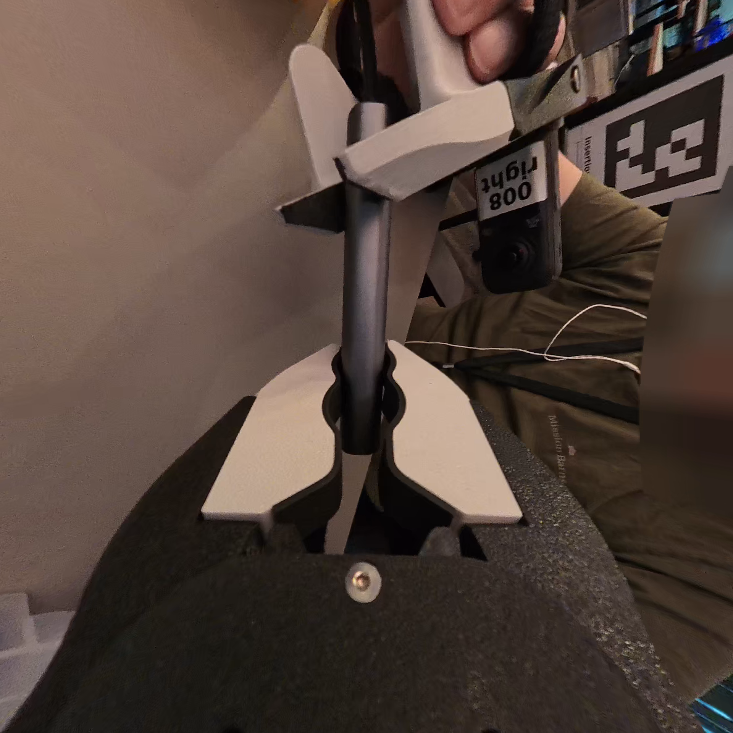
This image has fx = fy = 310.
The spot at (305,208) sits 103 millimetres from the camera.
The camera is separated from the spot at (520,140) by 165 millimetres.
The z-distance from the camera to the spot at (392,159) is 78 millimetres.
